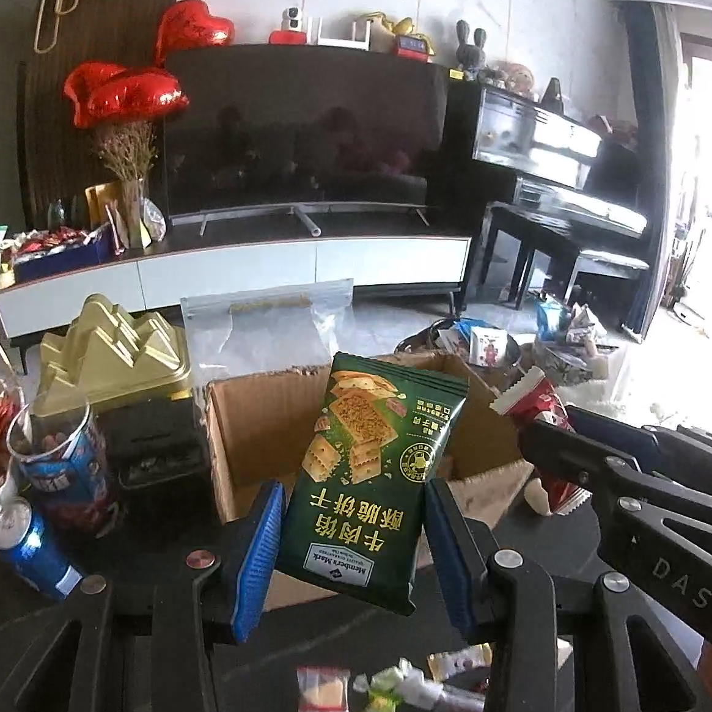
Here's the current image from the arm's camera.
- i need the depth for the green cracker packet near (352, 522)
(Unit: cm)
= 11.3
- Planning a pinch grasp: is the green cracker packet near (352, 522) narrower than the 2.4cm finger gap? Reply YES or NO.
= NO
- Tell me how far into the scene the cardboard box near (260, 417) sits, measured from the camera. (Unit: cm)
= 33.2
